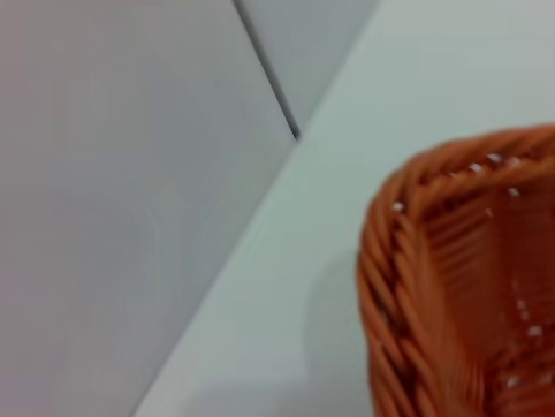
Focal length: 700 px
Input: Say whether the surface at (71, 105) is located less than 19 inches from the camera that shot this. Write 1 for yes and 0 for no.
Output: 1
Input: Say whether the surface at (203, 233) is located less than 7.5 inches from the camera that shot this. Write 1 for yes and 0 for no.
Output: 0
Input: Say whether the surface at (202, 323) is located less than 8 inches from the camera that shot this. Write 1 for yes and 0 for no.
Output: 0
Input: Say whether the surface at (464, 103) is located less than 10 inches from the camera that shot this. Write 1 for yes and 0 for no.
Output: 0
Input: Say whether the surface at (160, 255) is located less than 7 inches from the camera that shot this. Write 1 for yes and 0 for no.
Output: 0
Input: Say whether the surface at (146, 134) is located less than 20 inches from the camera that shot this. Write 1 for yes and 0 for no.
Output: 1
